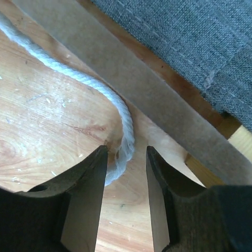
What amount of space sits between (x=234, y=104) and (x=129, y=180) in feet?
0.341

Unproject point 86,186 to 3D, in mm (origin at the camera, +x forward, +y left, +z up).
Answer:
(85, 16, -25)

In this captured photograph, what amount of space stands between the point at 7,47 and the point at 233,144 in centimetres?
14.3

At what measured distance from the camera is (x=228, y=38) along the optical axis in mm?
73

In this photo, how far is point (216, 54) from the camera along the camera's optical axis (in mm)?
75

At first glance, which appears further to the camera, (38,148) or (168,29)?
(38,148)

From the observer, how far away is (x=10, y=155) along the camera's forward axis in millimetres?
148

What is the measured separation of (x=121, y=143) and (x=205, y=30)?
9.6cm

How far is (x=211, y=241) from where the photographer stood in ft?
0.112

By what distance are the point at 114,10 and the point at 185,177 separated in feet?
0.237

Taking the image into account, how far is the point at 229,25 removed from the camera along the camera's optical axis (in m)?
0.072

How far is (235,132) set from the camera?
0.234 feet

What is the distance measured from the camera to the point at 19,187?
0.503 feet

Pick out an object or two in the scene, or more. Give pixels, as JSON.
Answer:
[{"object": "white tie string", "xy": [127, 124]}]

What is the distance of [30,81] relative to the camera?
0.139 m

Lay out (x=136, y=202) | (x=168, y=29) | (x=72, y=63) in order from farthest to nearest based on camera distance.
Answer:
(x=136, y=202), (x=72, y=63), (x=168, y=29)

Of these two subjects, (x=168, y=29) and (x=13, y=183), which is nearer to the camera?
(x=168, y=29)

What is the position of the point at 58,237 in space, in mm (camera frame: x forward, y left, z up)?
(61, 20, -33)
